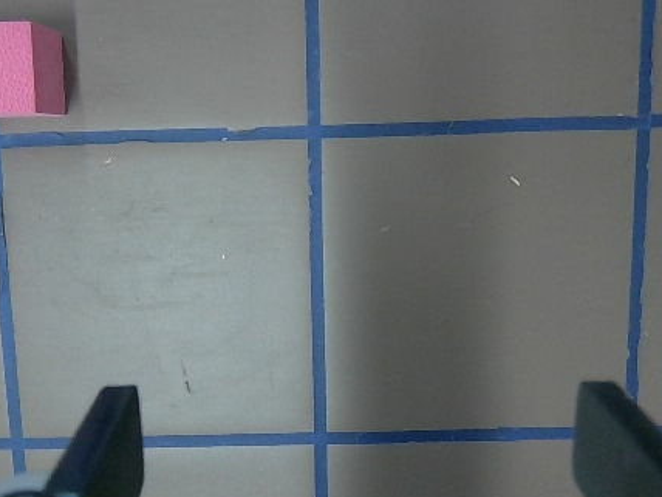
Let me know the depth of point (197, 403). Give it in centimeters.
56.4 cm.
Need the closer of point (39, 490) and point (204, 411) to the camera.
Point (39, 490).
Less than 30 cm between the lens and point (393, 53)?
No.
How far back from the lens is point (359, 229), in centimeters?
54.1 cm.
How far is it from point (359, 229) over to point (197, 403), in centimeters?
18.5 cm.
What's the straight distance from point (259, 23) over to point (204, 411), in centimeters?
29.6 cm.
